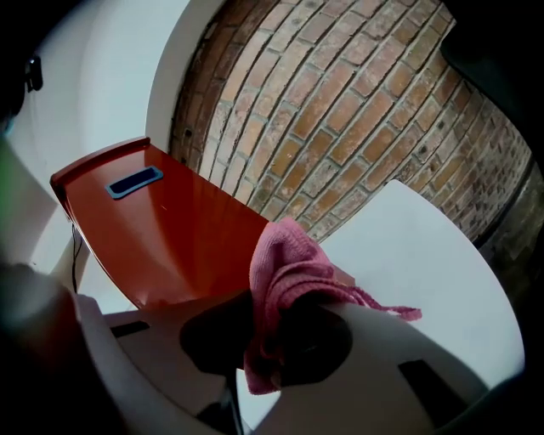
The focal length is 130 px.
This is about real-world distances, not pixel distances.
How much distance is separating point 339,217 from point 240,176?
1.159 feet

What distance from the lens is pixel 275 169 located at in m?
0.366

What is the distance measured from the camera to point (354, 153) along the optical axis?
0.277 meters

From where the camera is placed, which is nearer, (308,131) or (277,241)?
(277,241)

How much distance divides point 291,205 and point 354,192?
200mm

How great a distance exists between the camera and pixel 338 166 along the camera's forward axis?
308mm

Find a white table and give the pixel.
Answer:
(425, 254)

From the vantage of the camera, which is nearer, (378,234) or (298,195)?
(378,234)

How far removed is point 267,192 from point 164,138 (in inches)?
16.81

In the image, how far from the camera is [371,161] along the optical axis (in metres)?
0.272

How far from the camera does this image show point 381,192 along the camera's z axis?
29.6 cm

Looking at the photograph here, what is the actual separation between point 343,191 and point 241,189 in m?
0.329

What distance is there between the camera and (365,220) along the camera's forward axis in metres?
0.330

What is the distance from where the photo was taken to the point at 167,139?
34.9 cm

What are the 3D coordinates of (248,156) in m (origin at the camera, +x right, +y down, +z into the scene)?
(-0.068, -0.194, 0.366)

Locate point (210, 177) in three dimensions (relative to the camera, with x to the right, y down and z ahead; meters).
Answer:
(-0.227, -0.162, 0.443)

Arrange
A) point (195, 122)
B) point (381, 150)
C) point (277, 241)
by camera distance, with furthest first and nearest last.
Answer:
point (195, 122), point (381, 150), point (277, 241)

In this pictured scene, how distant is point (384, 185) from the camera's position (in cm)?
28.8

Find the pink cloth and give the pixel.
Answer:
[285, 263]
